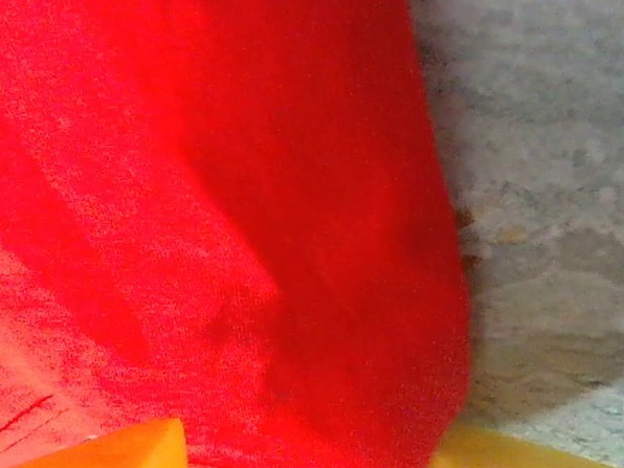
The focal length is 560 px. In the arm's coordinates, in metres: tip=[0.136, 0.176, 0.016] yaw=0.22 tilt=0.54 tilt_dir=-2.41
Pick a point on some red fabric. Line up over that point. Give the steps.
Red fabric: at (138, 182)
Going straight down, the gripper lands at: (296, 441)
Error right in the picture: about -0.025 m
Error up in the picture: about 0.044 m
Picture right, in the arm's axes = (cos(yaw), sin(yaw)) = (cos(0.22), sin(0.22)) = (0.976, 0.218)
Picture up, in the arm's axes = (-sin(yaw), cos(yaw)) = (-0.218, 0.976)
Move = error right * picture right + error up * picture up = -0.025 * (0.976, 0.218) + 0.044 * (-0.218, 0.976) = (-0.034, 0.037) m
New position = tip + move = (0.136, 0.176) + (-0.034, 0.037) = (0.102, 0.213) m
Distance to move = sqrt((-0.034)^2 + 0.037^2) = 0.050 m
Lined up before the move (within 0.02 m)? 0.050 >= 0.02, so no
